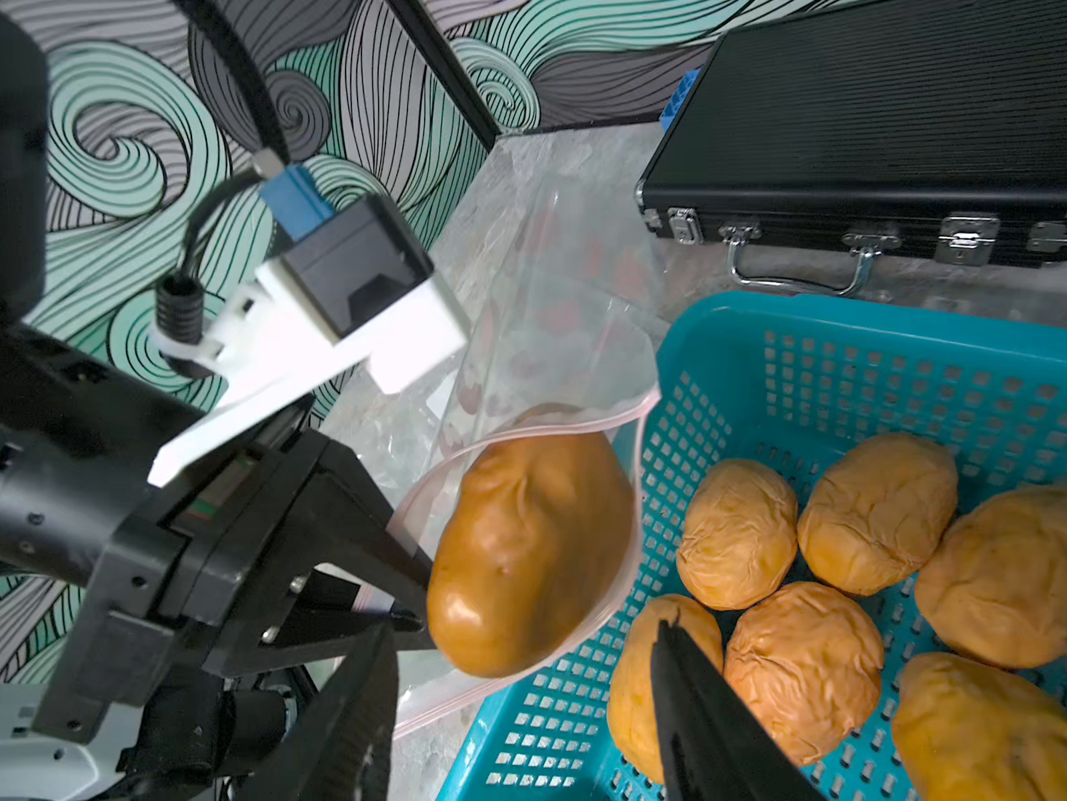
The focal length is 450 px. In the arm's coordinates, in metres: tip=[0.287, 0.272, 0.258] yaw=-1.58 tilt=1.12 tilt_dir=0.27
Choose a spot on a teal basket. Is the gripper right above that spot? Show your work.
Teal basket: at (788, 376)
Spot straight below the gripper: (717, 691)
Gap right in the image ≈ 0.081 m
Gap up in the image ≈ 0.163 m
Image right, in the arm's axes = (cos(yaw), sin(yaw)) = (cos(-1.58), sin(-1.58)) = (-0.009, -1.000)
Image up, in the arm's axes = (-sin(yaw), cos(yaw)) = (1.000, -0.009)
Move = gap right · image right + gap up · image up = 0.081 · (-0.009, -1.000) + 0.163 · (1.000, -0.009) = (0.162, -0.082) m
New position = tip + move = (0.287, 0.272) + (0.162, -0.082) = (0.449, 0.190) m
Length of the move = √(0.162² + (-0.082)²) = 0.182 m
Lined up (within 0.02 m)? 0.182 ≥ 0.02, so no
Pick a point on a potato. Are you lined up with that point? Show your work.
Potato: at (535, 541)
Spot straight below the gripper: (717, 691)
Gap right in the image ≈ -0.011 m
Gap up in the image ≈ 0.029 m
Image right, in the arm's axes = (cos(yaw), sin(yaw)) = (cos(-1.58), sin(-1.58)) = (-0.009, -1.000)
Image up, in the arm's axes = (-sin(yaw), cos(yaw)) = (1.000, -0.009)
Move = gap right · image right + gap up · image up = -0.011 · (-0.009, -1.000) + 0.029 · (1.000, -0.009) = (0.029, 0.011) m
New position = tip + move = (0.287, 0.272) + (0.029, 0.011) = (0.316, 0.283) m
Length of the move = √(0.029² + 0.011²) = 0.031 m
Lined up (within 0.02 m)? 0.031 ≥ 0.02, so no
